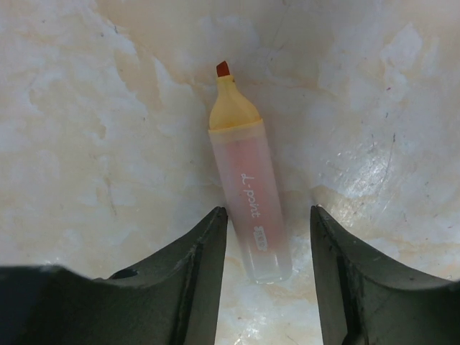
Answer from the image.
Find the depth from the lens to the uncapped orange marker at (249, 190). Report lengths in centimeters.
14 centimetres.

